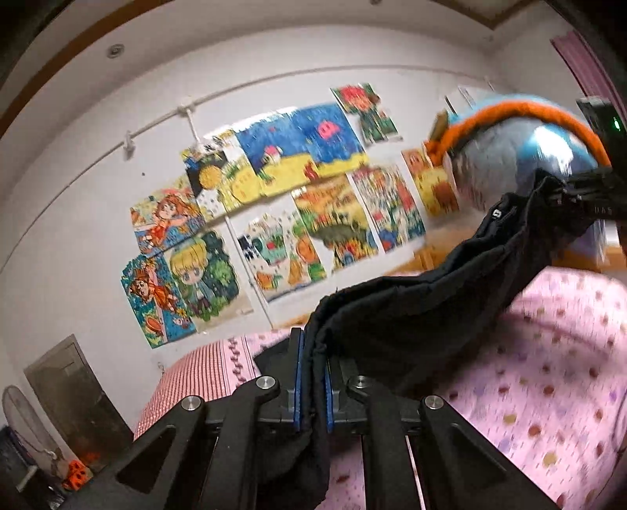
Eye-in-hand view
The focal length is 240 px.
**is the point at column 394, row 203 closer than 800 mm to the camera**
No.

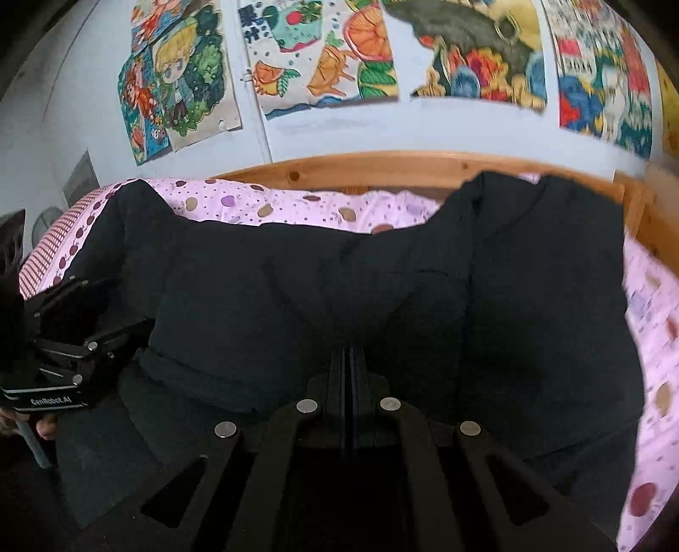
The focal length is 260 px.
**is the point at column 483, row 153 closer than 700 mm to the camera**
Yes.

